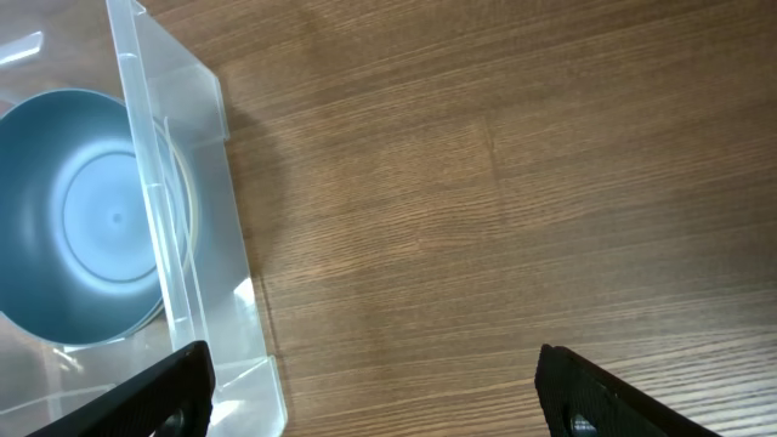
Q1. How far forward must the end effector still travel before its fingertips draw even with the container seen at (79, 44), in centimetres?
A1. 26 cm

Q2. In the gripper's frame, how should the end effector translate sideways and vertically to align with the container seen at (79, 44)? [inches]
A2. 10 in to the left; 3 in up

